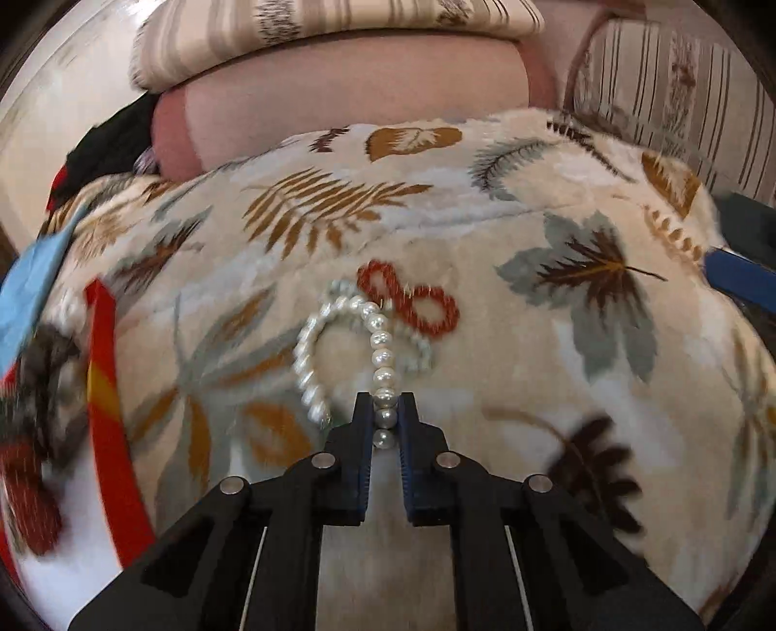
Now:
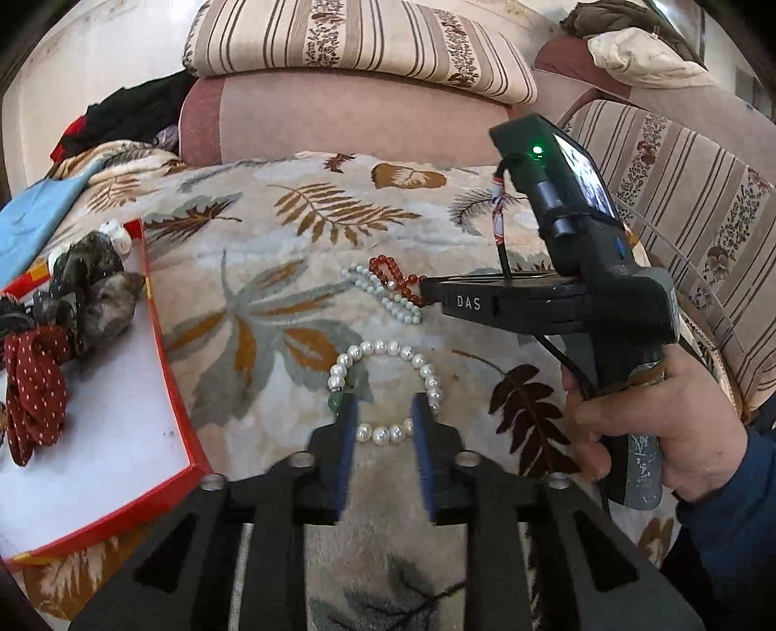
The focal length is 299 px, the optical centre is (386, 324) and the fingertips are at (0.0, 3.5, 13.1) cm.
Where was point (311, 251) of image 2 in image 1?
[280, 273]
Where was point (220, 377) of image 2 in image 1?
[177, 483]
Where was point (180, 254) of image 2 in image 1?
[139, 310]
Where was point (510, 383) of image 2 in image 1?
[576, 458]
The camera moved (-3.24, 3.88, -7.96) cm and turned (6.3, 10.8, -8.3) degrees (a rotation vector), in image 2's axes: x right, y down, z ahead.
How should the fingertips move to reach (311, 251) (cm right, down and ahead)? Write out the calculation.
Match in image 1: (280, 273)
Lens distortion: small
Without the rotation = (280, 273) rotated by (-6.3, -10.8, 8.3) degrees = (221, 283)
Shift in x = 221 - 311 = -90 px
Pixels from centre = 221 - 386 = -165 px
Depth = (focal length × move right - pixels from centre × move ahead) / shift = (299 × (-3.24) - (-165) × (-7.96)) / (-90) = (-968.76 - 1313.4) / (-90) = -2282.16 / (-90) = 25.4 cm
Right of the camera ≈ -6.7 cm
Down from the camera ≈ -6.5 cm
Offset = (right, down, depth) - fingertips = (-6.7, -6.5, 25.4) - (0.0, 3.5, 13.1) = (-6.7, -10.0, 12.3) cm
Between the fingers? no
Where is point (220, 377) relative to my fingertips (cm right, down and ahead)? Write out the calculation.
Match in image 1: (177, 483)
Lens distortion: too large to triangulate
Depth by eye ≈ 15.3 cm
Right of the camera ≈ -9.7 cm
Down from the camera ≈ 3.1 cm
Offset = (right, down, depth) - fingertips = (-9.7, 3.1, 15.3) - (0.0, 3.5, 13.1) = (-9.7, -0.4, 2.2) cm
Between the fingers? no
